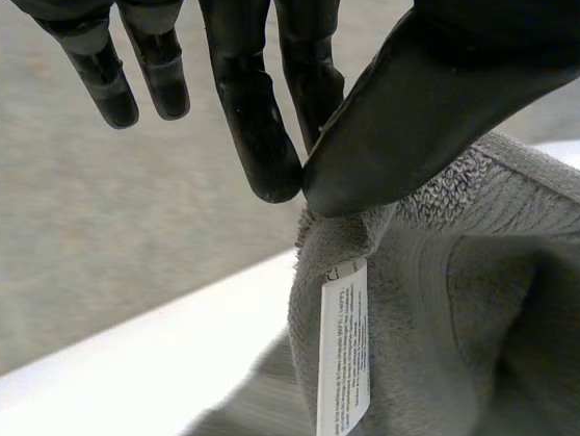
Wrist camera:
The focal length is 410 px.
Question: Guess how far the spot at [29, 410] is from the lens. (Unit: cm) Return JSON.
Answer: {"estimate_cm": 49}

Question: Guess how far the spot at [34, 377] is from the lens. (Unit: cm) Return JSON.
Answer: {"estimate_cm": 57}

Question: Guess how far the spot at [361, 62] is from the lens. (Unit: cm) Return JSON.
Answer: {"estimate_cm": 76}

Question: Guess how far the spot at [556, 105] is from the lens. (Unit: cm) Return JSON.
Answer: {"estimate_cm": 92}

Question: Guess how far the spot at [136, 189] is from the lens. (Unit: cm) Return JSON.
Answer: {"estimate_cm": 65}

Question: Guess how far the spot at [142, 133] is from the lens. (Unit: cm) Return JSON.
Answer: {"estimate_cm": 65}

